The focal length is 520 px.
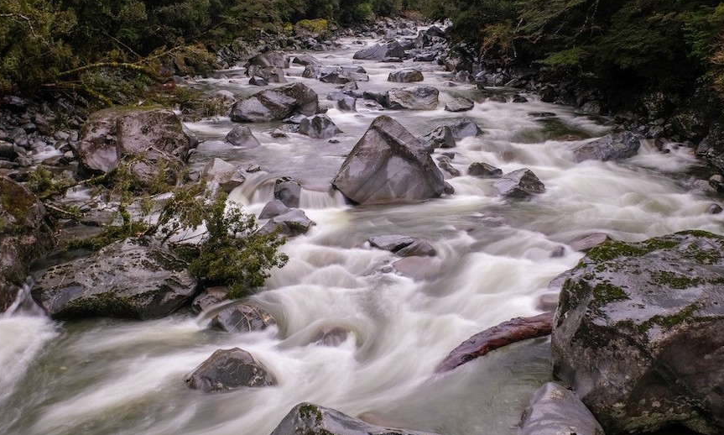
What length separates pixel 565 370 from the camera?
11.9ft

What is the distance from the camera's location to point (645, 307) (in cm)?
334

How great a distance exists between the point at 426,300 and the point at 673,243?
8.06ft

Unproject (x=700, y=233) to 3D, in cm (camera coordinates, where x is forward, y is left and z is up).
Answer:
(405, -263, -13)

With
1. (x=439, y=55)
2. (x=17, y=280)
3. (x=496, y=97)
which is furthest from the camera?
(x=439, y=55)

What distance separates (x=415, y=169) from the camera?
846 cm

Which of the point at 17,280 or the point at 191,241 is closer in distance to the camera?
the point at 17,280

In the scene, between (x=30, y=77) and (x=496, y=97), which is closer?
(x=30, y=77)

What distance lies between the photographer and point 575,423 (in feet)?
9.84

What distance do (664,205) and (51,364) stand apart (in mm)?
8617

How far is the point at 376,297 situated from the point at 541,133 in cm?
847

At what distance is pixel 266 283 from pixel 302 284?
0.43 meters

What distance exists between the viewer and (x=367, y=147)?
326 inches

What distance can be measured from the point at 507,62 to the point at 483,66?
1509 mm

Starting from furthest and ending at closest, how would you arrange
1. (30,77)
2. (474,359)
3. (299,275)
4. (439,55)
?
(439,55) → (30,77) → (299,275) → (474,359)

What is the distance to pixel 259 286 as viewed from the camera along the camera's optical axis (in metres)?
5.83

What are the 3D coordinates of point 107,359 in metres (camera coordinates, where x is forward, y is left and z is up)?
(4.68, 2.27, -1.26)

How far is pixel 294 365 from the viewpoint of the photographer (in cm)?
461

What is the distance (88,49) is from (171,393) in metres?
12.4

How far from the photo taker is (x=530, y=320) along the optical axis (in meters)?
4.54

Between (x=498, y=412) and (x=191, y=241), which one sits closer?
(x=498, y=412)

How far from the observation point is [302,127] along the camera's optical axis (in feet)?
41.7

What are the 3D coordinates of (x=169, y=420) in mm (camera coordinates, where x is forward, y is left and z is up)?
(3917, 1434, -1512)
